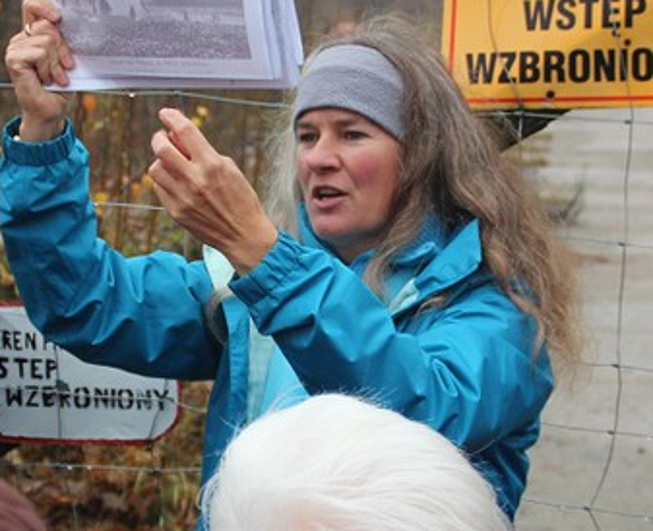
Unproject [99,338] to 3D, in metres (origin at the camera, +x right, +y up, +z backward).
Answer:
(-0.39, -0.13, -2.40)

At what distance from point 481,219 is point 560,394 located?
5.53 metres

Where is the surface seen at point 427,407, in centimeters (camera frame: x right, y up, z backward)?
(15, -21, -207)

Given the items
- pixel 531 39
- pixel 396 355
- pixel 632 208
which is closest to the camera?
pixel 396 355

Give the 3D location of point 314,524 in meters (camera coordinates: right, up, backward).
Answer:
(-0.01, -0.26, -1.39)

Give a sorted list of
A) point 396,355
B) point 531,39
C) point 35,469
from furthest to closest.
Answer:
point 35,469
point 531,39
point 396,355

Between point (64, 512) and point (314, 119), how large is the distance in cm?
315

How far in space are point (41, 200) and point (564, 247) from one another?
0.94 metres

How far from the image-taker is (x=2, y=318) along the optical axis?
10.6 feet

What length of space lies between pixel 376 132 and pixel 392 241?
189mm

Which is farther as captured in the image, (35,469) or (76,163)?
(35,469)

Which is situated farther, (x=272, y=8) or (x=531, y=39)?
(x=531, y=39)

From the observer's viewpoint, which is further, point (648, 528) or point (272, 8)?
point (648, 528)

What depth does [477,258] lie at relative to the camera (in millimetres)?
2286

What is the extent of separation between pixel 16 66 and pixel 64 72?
0.08 metres

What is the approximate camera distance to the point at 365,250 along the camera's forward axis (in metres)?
2.42

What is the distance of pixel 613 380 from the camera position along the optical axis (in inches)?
323

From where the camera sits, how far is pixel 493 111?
2.96 meters

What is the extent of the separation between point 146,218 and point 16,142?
9.74 feet

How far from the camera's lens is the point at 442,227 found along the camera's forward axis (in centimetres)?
239

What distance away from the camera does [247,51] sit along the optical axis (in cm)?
220

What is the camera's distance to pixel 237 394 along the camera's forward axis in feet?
7.77

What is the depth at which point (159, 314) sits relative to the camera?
2451 millimetres
